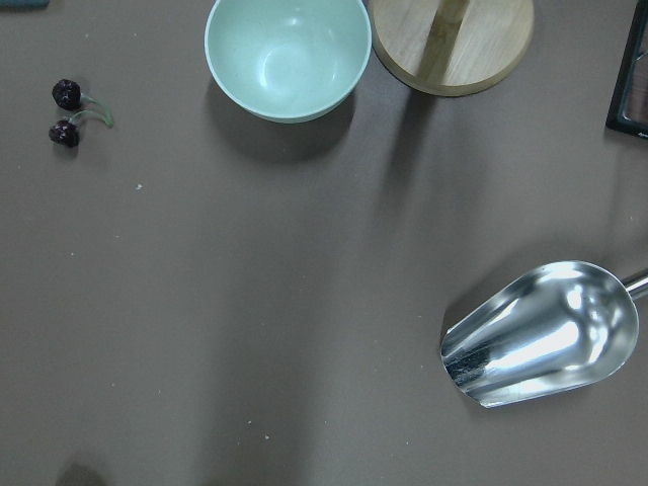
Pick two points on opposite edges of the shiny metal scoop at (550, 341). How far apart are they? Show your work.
Real size ≈ 9.8 cm
Endpoints: (533, 271), (563, 390)
Apparent size = √((563 - 533)² + (390 - 271)²) = 123 px
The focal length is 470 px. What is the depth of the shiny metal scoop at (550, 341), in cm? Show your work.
Distance from the camera = focal length × real size / apparent size = 470 × 9.8 / 123 = 37.4 cm
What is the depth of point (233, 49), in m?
0.40
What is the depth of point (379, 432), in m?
0.39
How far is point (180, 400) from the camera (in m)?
0.40
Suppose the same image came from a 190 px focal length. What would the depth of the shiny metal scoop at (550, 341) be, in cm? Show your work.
Distance from the camera = focal length × real size / apparent size = 190 × 9.8 / 123 = 15.1 cm
